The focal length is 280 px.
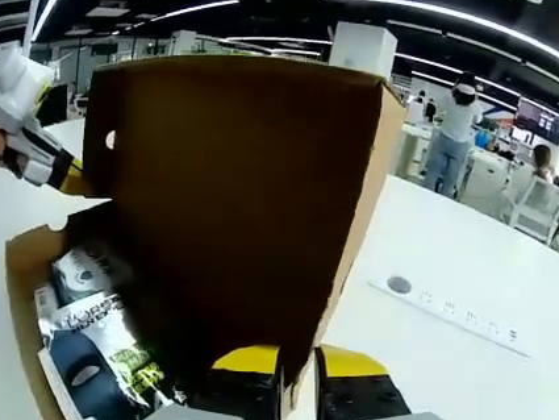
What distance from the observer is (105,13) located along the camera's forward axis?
388.6 centimetres

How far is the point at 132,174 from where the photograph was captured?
0.25 metres

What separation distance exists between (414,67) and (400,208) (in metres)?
6.25

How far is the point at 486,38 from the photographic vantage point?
3088 mm

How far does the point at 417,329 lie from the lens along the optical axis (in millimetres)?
298

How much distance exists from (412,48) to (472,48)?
57.72 inches

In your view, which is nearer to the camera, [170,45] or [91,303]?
[91,303]

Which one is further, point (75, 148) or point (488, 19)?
point (488, 19)

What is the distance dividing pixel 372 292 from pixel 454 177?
2572mm

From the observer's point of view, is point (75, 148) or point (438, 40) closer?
point (75, 148)

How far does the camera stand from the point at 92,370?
13.4cm

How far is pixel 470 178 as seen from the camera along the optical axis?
7.904 ft

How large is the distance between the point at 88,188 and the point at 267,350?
287 millimetres

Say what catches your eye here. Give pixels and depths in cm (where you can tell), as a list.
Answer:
- round grey disc [399,285]: 38.0 cm
- box wall [23,271]
- lid [232,206]

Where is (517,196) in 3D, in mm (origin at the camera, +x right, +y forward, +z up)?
(2266, 1937, 140)

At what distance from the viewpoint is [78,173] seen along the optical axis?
0.25m

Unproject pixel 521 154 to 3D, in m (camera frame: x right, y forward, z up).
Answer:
(2.411, 1.962, 0.577)

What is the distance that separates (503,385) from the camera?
205 millimetres
